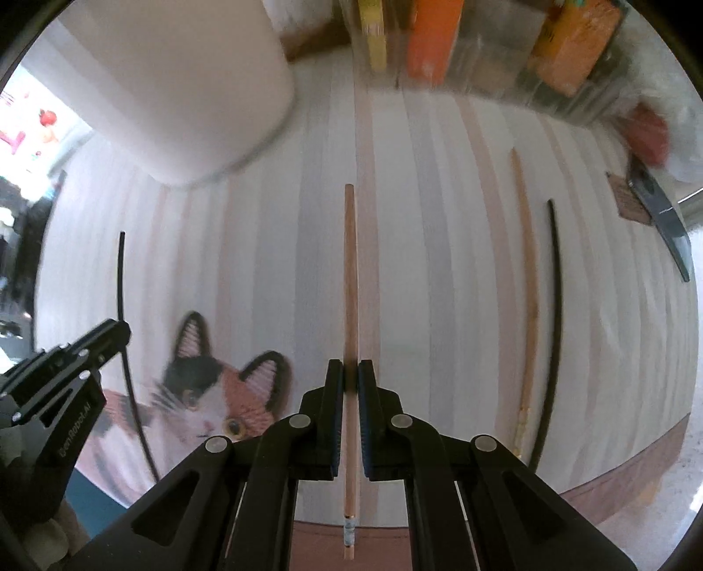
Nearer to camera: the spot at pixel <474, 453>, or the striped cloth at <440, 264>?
spot at pixel <474, 453>
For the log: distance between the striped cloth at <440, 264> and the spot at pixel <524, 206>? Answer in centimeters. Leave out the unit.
8.2
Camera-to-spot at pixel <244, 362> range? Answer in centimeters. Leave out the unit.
15.9
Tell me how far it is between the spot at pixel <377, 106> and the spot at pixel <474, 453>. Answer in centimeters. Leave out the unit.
22.5
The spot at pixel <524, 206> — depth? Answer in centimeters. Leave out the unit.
15.4
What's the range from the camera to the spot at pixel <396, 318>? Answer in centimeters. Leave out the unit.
15.4
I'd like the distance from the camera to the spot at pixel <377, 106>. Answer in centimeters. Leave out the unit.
17.5
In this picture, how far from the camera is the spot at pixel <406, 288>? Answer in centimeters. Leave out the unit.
15.6
